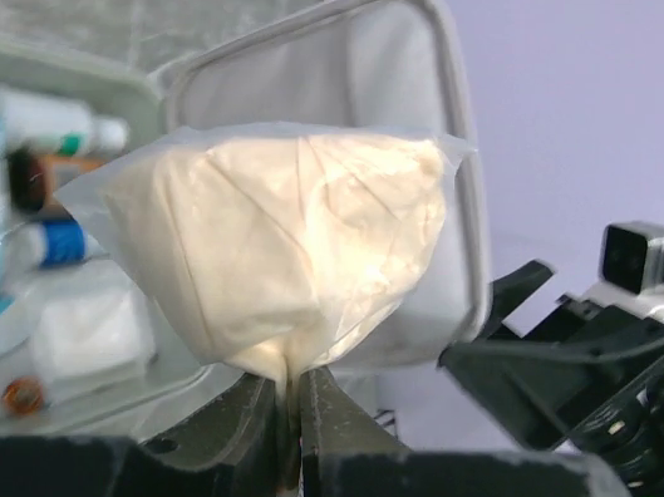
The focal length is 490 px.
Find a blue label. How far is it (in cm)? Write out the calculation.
Position in the image: (64, 235)
Edges: (63, 222), (63, 264)
Apparent size = 264 − 222 = 42 px
Physical size ≈ 3.1 cm
Depth = focal length × physical size ÷ apparent size = 490 × 3.1 ÷ 42 = 36.2 cm
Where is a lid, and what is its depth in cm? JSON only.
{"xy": [362, 59], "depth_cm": 32.8}
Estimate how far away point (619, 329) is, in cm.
28.1
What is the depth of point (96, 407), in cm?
41.2
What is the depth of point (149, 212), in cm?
11.2
